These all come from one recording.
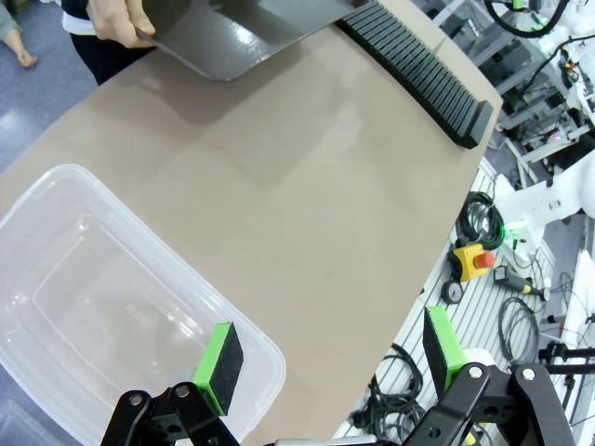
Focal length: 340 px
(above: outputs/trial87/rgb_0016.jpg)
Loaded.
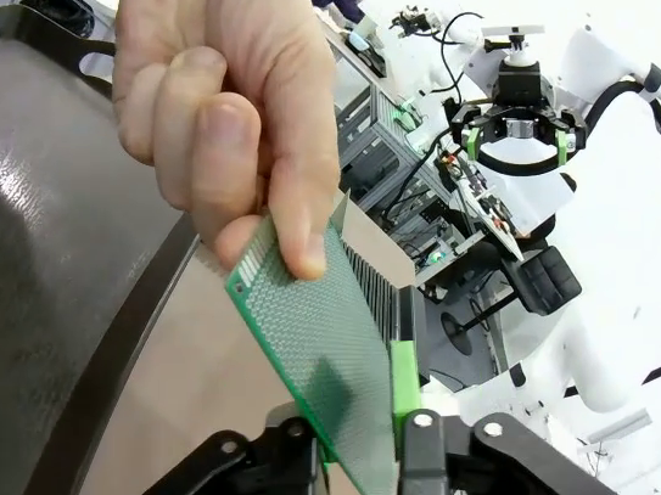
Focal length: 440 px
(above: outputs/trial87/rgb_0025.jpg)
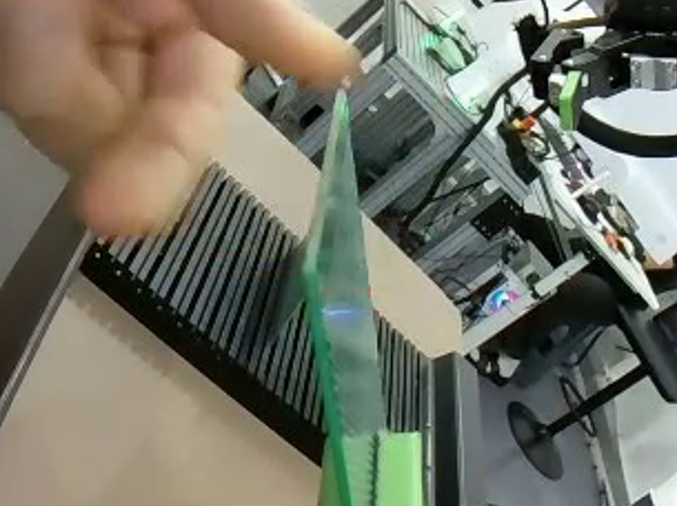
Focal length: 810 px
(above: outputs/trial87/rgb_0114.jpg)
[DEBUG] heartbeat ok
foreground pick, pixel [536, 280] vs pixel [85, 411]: Pixel [85, 411].
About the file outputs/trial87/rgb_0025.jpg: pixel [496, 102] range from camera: 19.3 in.
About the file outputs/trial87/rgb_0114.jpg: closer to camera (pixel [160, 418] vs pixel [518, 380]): Pixel [160, 418].
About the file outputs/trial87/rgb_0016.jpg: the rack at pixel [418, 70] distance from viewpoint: 26.1 in.
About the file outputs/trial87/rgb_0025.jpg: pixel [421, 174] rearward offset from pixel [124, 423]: 80.1 in.
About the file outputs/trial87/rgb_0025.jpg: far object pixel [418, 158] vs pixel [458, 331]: Pixel [458, 331].
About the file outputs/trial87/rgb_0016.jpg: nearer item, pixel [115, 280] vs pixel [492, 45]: Pixel [115, 280].
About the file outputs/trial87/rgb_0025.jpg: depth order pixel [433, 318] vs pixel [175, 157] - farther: Pixel [433, 318].
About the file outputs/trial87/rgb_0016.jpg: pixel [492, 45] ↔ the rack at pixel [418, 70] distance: 72.5 in.
